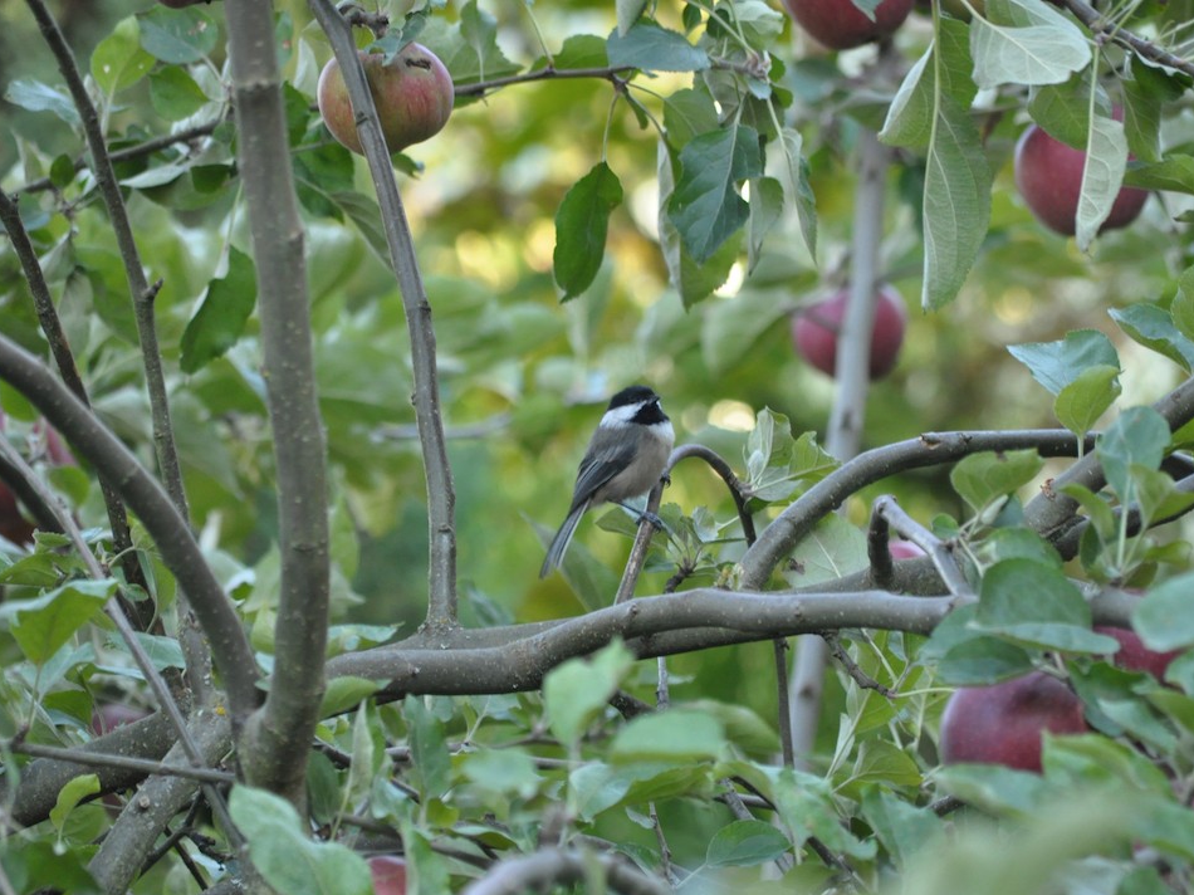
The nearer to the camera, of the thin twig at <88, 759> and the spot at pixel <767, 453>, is the thin twig at <88, 759>.
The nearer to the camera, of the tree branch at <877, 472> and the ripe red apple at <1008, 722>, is the ripe red apple.
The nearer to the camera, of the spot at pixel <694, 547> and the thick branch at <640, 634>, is the thick branch at <640, 634>.
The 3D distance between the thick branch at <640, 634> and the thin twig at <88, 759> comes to 291 mm.
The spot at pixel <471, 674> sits 1220 mm from the camera.
